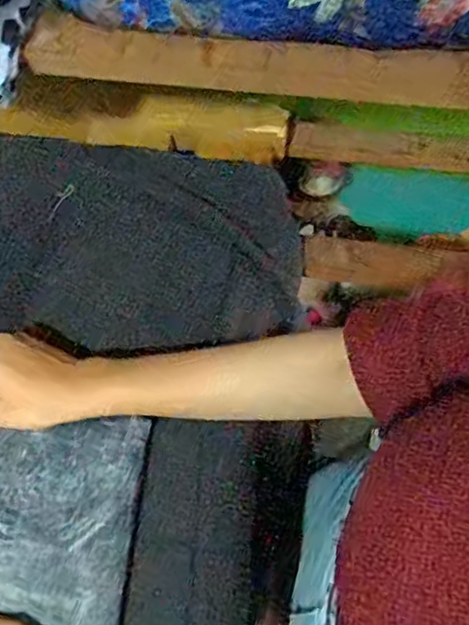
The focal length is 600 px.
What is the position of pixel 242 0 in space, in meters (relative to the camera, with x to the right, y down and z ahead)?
(0.005, -0.184, 0.335)

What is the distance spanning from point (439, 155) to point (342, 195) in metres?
0.20

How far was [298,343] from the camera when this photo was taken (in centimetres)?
44.3

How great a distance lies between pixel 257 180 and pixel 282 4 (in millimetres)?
248

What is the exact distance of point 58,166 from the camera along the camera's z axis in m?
0.57

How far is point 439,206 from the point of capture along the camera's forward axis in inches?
32.06

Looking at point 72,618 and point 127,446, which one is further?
point 127,446

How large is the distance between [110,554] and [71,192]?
328 millimetres

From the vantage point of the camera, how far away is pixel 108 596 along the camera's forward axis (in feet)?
1.40

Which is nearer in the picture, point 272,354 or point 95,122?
point 272,354

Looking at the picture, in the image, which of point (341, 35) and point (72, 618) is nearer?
point (341, 35)

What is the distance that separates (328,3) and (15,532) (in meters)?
0.41

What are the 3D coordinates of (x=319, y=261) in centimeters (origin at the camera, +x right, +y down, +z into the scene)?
(8.1, -5.0, 57.5)

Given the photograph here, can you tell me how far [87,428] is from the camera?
0.47 meters

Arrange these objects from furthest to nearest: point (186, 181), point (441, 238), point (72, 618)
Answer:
point (441, 238) → point (186, 181) → point (72, 618)

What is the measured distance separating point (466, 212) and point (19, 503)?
2.184 ft

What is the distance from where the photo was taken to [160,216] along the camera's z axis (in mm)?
579

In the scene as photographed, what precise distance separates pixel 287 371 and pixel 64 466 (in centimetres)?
18.0

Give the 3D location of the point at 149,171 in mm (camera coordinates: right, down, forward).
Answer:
(-82, -138, 569)

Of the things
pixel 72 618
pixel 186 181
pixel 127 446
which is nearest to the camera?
pixel 72 618

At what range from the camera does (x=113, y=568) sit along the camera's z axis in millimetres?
433

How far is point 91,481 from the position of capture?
1.481 feet

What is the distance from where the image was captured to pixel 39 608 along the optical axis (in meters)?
0.42
